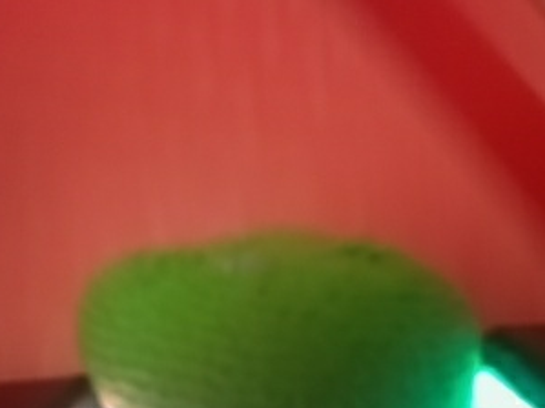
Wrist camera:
Quick one: depth of the spot at (294, 91) in centimeters? Tell me briefly. Close to 8.6 cm.
Estimate how far from the lens the spot at (363, 115) is. (Unit: centimeters) Tell me briefly. About 8.5 cm.
The spot at (64, 274) — depth in centimeters? Tell me briefly. I'd say 8.0 cm.
Let me know the depth of the spot at (483, 217). (Unit: centimeters) Tell me briefly. 8.2 cm from the camera.
Range to the spot at (17, 99) in centimeters? Tell me briefly. I'd estimate 8.5 cm.
The spot at (71, 230) is how far from the camera in centimeters? Tell me briefly. 8.1 cm.
How far are the spot at (15, 337) and the spot at (17, 99) from each other in centimeters? Tell me briefly. Best guess: 3.3 cm.
